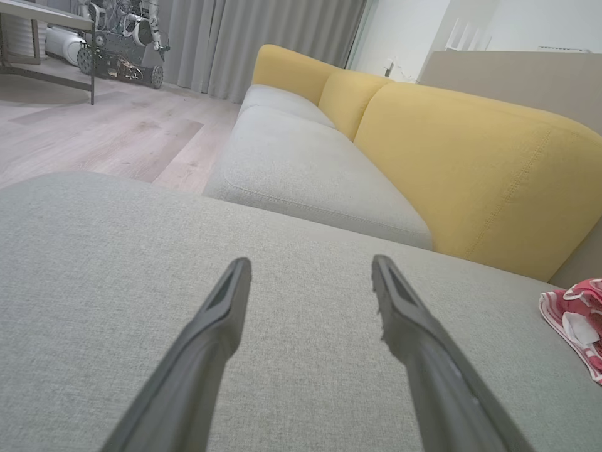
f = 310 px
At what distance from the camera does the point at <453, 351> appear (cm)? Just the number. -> 6.6
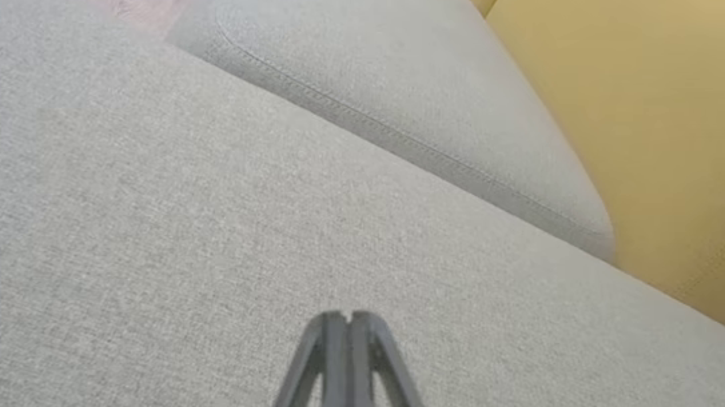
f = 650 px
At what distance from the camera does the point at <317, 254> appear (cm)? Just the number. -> 31.8
